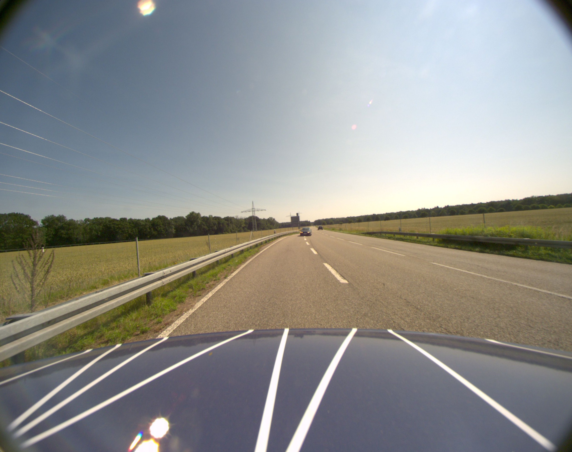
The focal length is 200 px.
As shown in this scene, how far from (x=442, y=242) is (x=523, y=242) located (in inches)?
201

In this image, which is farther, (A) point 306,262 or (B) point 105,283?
(B) point 105,283

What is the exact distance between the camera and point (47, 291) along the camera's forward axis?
31.0ft

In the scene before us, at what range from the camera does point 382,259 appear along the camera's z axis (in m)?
9.72

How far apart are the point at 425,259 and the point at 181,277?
10.2 m

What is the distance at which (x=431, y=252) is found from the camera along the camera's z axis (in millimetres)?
11453

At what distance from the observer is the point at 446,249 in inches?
500

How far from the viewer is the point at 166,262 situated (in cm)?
1589

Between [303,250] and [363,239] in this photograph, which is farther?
[363,239]

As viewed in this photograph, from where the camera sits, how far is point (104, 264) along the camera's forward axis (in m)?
18.8

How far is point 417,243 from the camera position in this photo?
52.4 feet

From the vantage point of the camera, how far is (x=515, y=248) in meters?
9.88

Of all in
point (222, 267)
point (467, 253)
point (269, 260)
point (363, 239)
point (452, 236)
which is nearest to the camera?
point (222, 267)

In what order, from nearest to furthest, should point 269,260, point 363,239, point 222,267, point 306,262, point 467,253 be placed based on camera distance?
1. point 222,267
2. point 306,262
3. point 269,260
4. point 467,253
5. point 363,239

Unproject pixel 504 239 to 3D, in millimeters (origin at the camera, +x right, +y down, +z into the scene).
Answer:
(11076, 569, 10246)

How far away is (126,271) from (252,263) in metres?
9.19

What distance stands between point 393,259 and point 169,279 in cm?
929

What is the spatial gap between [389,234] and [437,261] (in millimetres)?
13922

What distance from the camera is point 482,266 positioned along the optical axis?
781 centimetres

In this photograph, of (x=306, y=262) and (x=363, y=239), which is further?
(x=363, y=239)

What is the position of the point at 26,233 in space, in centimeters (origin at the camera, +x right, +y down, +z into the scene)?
(-359, 7, 276)

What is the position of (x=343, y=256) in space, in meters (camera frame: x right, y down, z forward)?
(3.11, 1.52, 11.01)

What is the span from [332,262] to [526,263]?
7.65 meters
